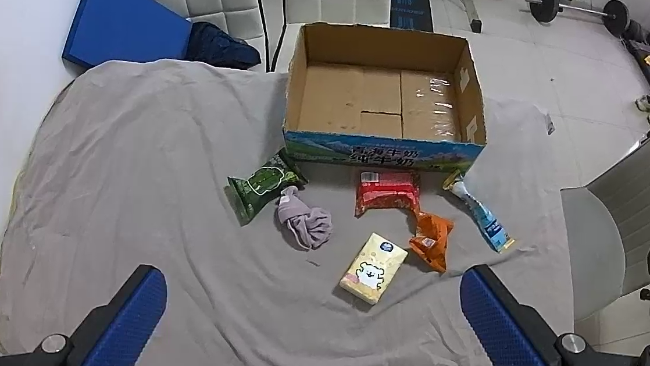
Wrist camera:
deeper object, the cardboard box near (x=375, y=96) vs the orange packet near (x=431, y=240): the cardboard box
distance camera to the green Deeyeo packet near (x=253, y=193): 57.7 centimetres
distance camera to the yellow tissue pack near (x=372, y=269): 50.2 centimetres
